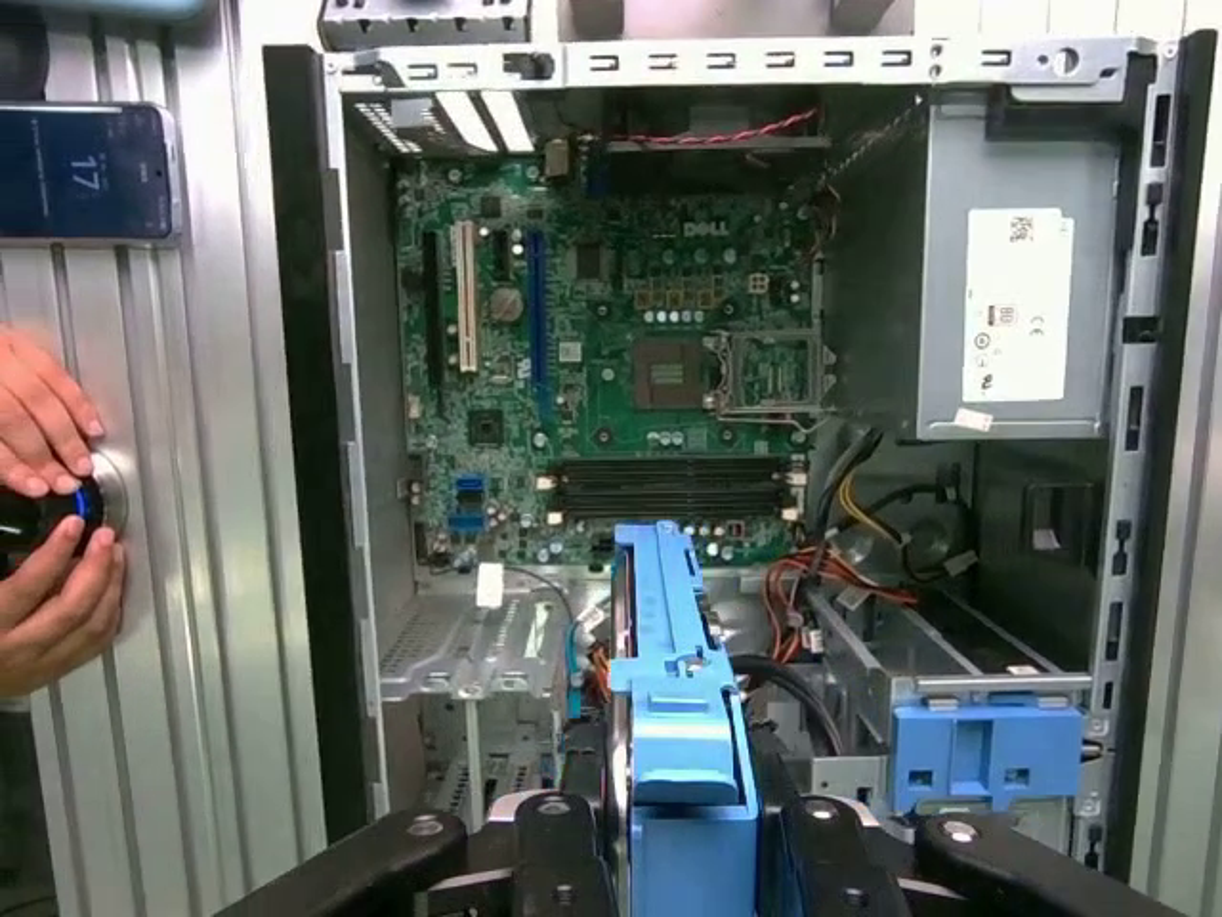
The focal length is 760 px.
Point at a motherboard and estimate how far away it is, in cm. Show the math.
Position in the image: (613, 352)
Edge pixels: (405, 361), (821, 361)
Size in pixels = 821 - 405 = 416 px
Real size ≈ 24.4 cm
Depth = focal length * real size / size in pixels = 760 * 24.4 / 416 = 44.6 cm
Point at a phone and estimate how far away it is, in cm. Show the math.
Position in the image: (86, 170)
Edge pixels: (90, 104), (90, 241)
Size in pixels = 241 - 104 = 137 px
Real size ≈ 7.7 cm
Depth = focal length * real size / size in pixels = 760 * 7.7 / 137 = 42.7 cm
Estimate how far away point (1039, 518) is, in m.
0.329
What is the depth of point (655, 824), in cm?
11.8
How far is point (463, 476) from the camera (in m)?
0.460
